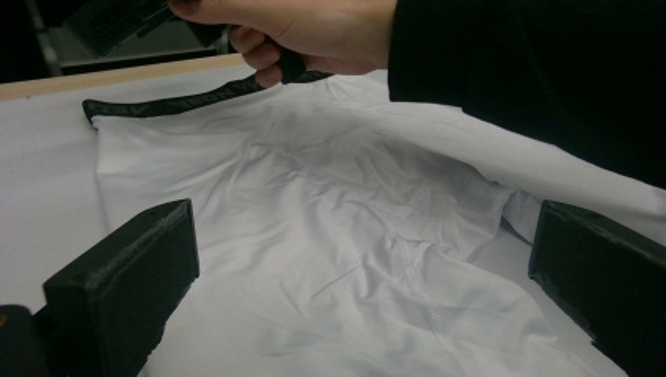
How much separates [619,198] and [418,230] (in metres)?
0.231

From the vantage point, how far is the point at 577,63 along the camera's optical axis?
0.201 meters

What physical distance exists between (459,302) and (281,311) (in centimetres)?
9.9

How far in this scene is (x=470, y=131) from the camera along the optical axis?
396 millimetres

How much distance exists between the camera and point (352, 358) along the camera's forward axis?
0.166 m

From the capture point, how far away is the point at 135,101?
34.3 cm

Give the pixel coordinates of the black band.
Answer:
(179, 98)

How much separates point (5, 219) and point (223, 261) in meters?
0.136

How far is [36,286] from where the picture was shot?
6.90 inches

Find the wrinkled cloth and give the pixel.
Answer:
(338, 236)

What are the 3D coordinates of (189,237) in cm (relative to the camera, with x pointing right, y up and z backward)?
(-3.4, -1.1, -7.9)

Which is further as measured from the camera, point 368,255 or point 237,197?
point 237,197

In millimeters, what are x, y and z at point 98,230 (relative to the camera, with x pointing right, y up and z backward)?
(-145, -26, -209)

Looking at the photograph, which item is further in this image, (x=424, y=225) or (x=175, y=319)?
(x=424, y=225)

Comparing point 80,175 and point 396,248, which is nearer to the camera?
point 396,248

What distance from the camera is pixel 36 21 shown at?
3.753ft

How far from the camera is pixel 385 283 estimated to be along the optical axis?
201 mm

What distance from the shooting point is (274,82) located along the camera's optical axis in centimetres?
27.0

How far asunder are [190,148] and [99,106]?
101 mm
